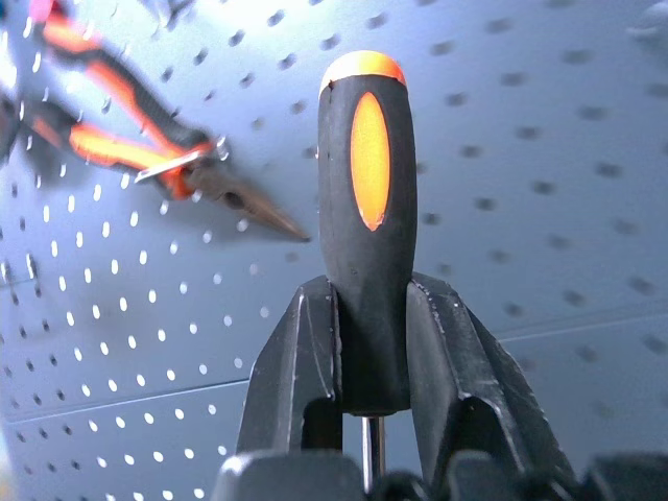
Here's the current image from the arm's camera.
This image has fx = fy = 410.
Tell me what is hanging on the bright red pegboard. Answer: The pegboard is grey-blue, not red; pliers hang on it.
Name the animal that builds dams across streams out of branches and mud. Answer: The beaver
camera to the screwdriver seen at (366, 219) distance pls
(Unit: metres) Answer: 0.088 meters
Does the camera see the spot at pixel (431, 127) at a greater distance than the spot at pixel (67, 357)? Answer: no
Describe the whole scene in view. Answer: A black gripper holds a screwdriver by its black and orange handle in front of a grey-blue pegboard. A pair of pliers with orange and black handles hangs on the board to the left, and parts of other items show at the edges.
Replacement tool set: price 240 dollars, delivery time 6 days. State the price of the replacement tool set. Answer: The replacement tool set costs 240 dollars.
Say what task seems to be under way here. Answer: The gripper seems to be taking a tool from a pegboard or hanging one on it.
